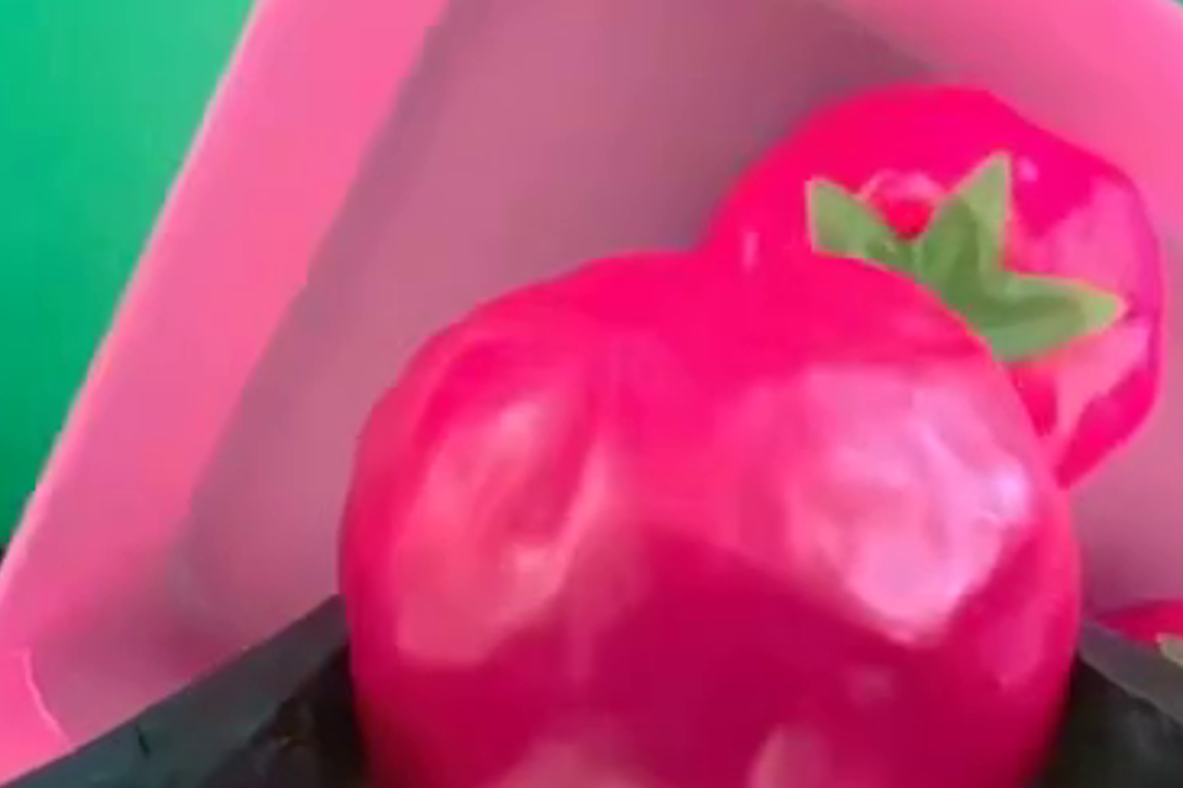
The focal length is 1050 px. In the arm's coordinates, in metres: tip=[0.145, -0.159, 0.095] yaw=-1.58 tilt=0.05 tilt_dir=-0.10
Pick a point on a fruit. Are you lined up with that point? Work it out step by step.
Fruit: pixel (706, 550)
Spot straight below the gripper: (658, 645)
Offset right in the image ≈ 0.001 m
Offset up in the image ≈ 0.022 m
Image right, in the arm's axes = (cos(yaw), sin(yaw)) = (cos(-1.58), sin(-1.58)) = (-0.009, -1.000)
Image up, in the arm's axes = (-sin(yaw), cos(yaw)) = (1.000, -0.009)
Move = offset right × image right + offset up × image up = 0.001 × (-0.009, -1.000) + 0.022 × (1.000, -0.009) = (0.022, -0.001) m
Target = tip + move = (0.145, -0.159) + (0.022, -0.001) = (0.167, -0.160) m
Length of the move = √(0.022² + (-0.001)²) = 0.022 m
Lined up (within 0.02 m)? 0.022 ≥ 0.02, so no
